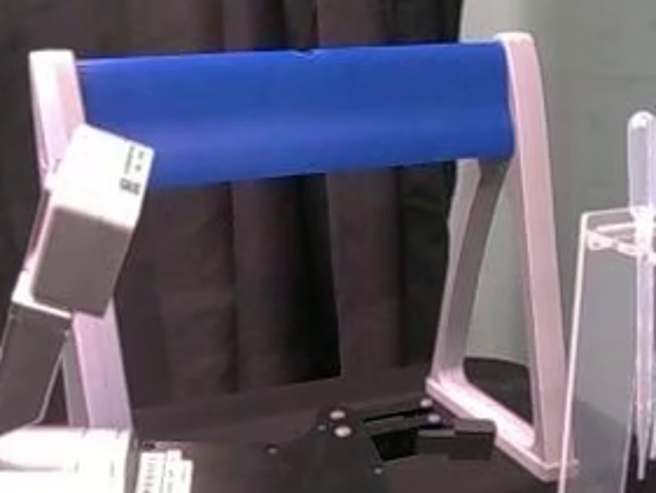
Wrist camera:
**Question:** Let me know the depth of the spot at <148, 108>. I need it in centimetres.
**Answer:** Approximately 49.7 cm

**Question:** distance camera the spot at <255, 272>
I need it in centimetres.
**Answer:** Approximately 103.5 cm

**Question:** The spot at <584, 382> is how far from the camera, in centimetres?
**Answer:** Approximately 51.1 cm

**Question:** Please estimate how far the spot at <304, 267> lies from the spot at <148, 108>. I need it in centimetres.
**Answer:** Approximately 56.6 cm

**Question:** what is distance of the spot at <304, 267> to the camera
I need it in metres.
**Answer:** Approximately 1.050 m

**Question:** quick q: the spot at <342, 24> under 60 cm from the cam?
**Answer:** Nope

